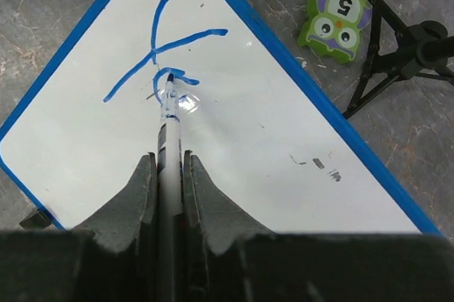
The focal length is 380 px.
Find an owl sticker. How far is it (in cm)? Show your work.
Location: (339, 8)
Opposite edges: (307, 4), (363, 28)
Span in pixels = sqrt((363 - 307)^2 + (28 - 4)^2) = 61 px
Physical span ≈ 5.1 cm
Distance = focal length * physical span / span in pixels = 380 * 5.1 / 61 = 31.8 cm
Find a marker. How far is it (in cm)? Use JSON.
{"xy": [172, 251], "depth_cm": 9.3}
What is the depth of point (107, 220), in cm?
8.2
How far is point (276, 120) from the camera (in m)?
0.176
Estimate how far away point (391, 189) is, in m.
0.168
